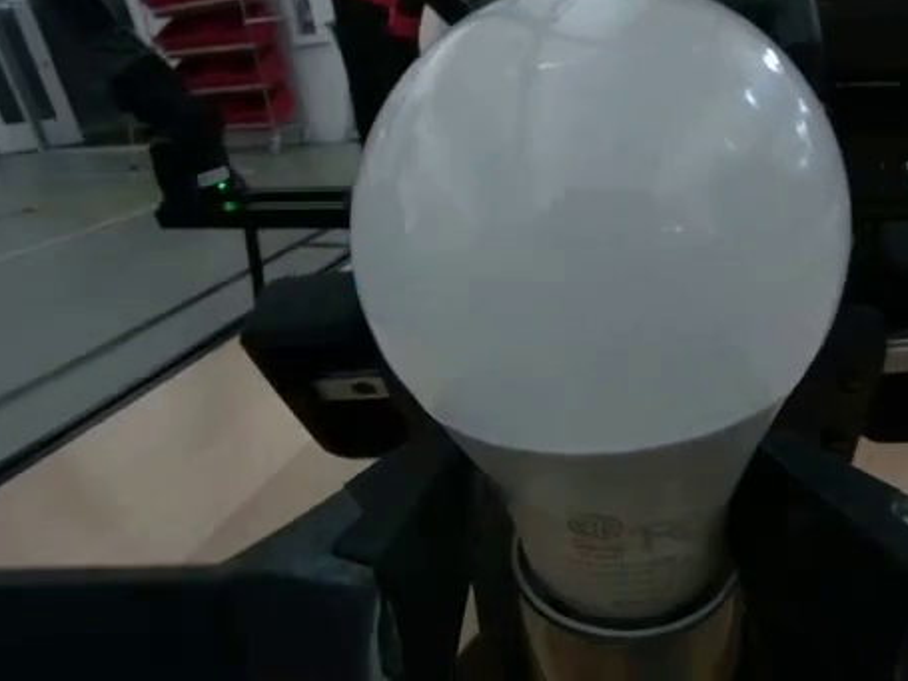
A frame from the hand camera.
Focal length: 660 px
**Fingertips to the globe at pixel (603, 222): how far?**
About 5.7 cm.

